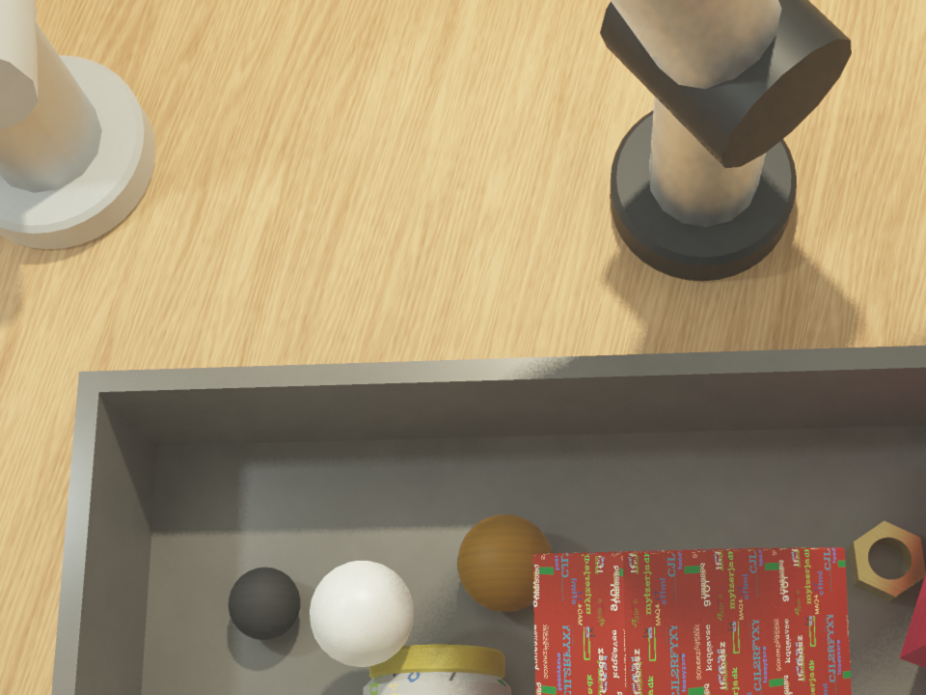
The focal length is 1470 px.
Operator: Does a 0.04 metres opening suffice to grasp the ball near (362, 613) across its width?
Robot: Nope
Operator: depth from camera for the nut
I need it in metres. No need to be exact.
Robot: Roughly 0.86 metres
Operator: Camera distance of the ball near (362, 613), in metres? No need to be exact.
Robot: Roughly 0.77 metres
